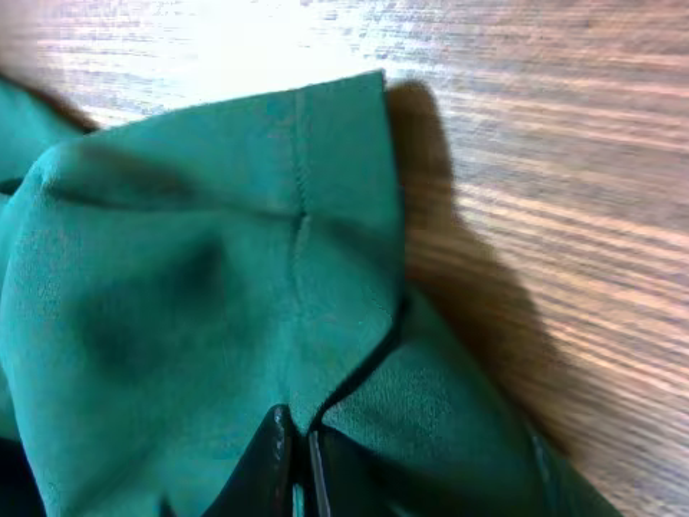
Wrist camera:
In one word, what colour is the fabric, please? Green
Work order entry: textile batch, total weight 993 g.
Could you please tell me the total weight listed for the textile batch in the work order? The listed total weight is 993 g.
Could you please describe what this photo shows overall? A piece of green fabric with a stitched seam lies folded and rumpled on a brown surface with a wood-grain pattern. Dark, pointed gripper tips are visible at the bottom edge, close to a fold in the fabric. Bright light reflects off the surface near the top.
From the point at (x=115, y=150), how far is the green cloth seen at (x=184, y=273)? Approx. 0.041 metres.
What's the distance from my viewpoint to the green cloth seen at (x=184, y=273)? Approx. 0.120 metres.
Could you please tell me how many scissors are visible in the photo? None are visible.
